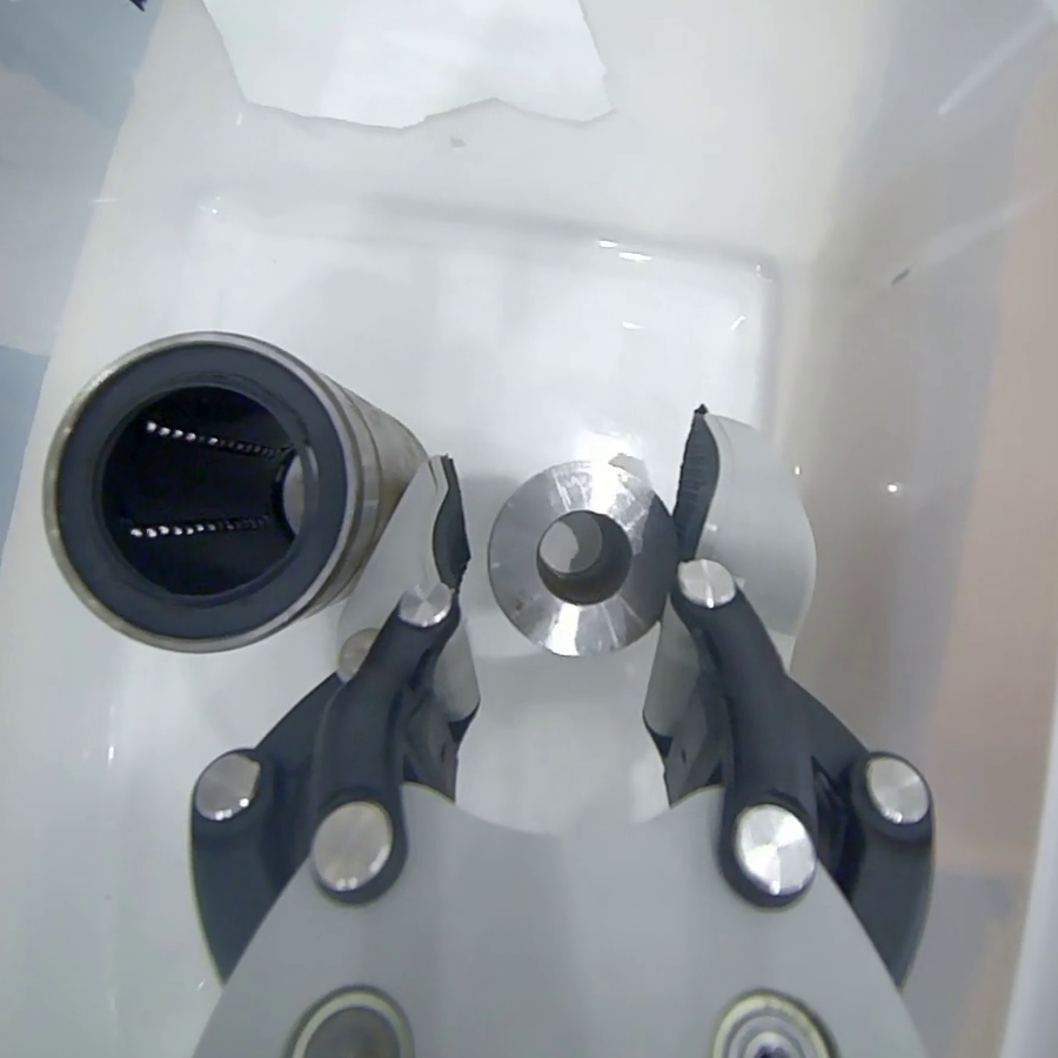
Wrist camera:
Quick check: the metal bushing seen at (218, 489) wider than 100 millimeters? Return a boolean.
False
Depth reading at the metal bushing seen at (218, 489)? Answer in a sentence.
The camera is separated from the metal bushing seen at (218, 489) by 115 millimeters.
